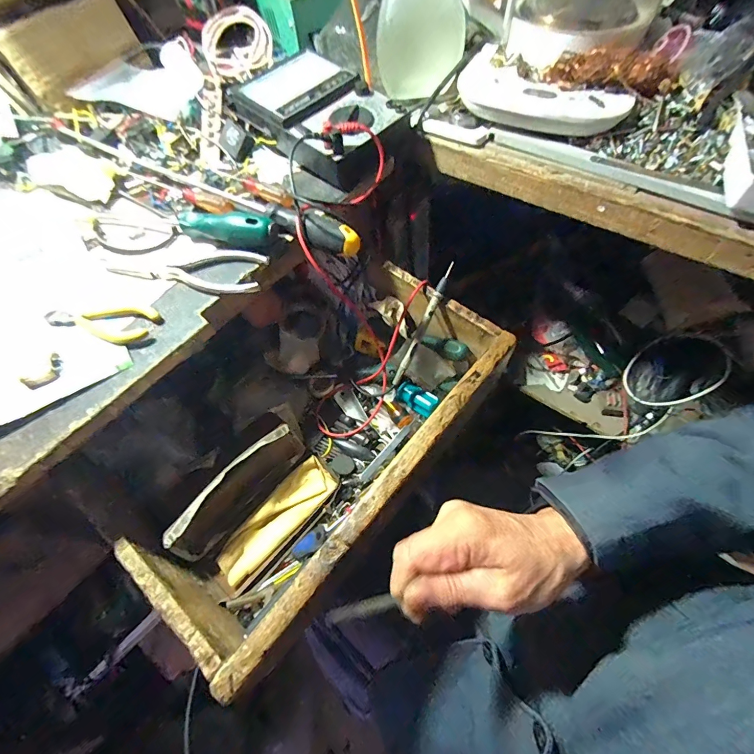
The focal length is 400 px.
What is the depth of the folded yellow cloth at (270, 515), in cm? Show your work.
Opposite edges: (326, 468), (223, 578)
True span across the view ~ 16.1 cm
Span in the image = sqrt((326 - 223)**2 + (578 - 468)**2) = 151 px
Distance from the camera = focal length * true span / span in the image = 400 * 16.1 / 151 = 42.6 cm
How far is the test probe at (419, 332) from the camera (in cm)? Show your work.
Opposite edges: (454, 262), (393, 388)
True span across the view ~ 15.4 cm
Span in the image = sqrt((454 - 393)**2 + (388 - 262)**2) = 140 px
Distance from the camera = focal length * true span / span in the image = 400 * 15.4 / 140 = 44.0 cm
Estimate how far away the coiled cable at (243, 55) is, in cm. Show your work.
Opposite edges: (238, 6), (238, 82)
True span across the view ~ 9.5 cm
Span in the image = 82 - 6 = 76 px
Distance from the camera = focal length * true span / span in the image = 400 * 9.5 / 76 = 50.0 cm
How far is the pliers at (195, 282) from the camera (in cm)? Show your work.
Opposite edges: (107, 266), (262, 266)
True span across the view ~ 14.0 cm
Span in the image = 262 - 107 = 155 px
Distance from the camera = focal length * true span / span in the image = 400 * 14.0 / 155 = 36.1 cm
